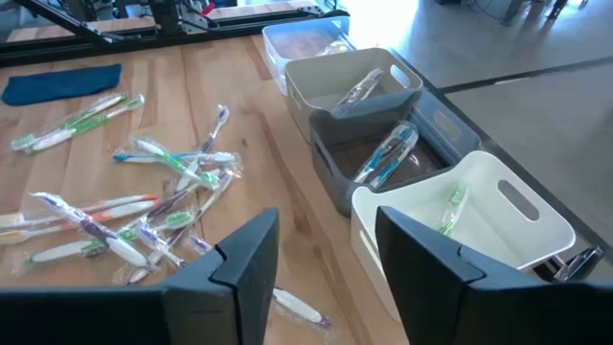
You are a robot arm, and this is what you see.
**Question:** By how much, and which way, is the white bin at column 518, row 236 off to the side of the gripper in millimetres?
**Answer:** right: 240 mm

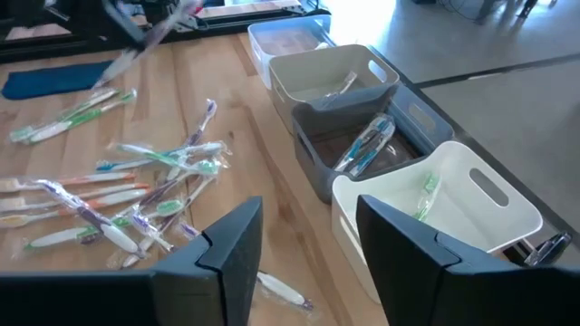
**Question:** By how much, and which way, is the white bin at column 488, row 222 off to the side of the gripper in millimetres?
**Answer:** right: 239 mm

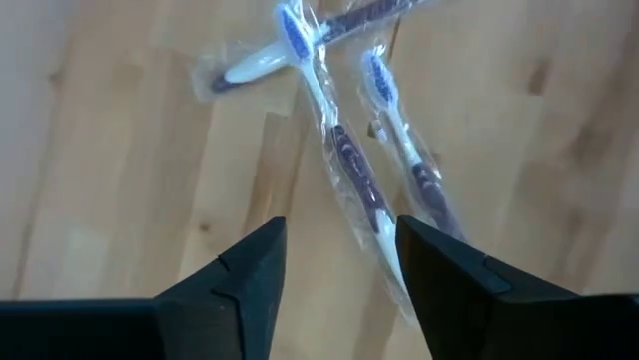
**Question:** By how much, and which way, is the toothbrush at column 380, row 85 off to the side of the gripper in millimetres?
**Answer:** right: 24 mm

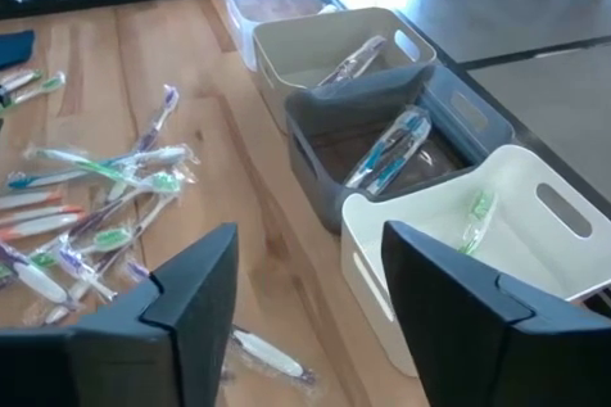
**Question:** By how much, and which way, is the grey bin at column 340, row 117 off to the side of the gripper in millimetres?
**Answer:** right: 58 mm

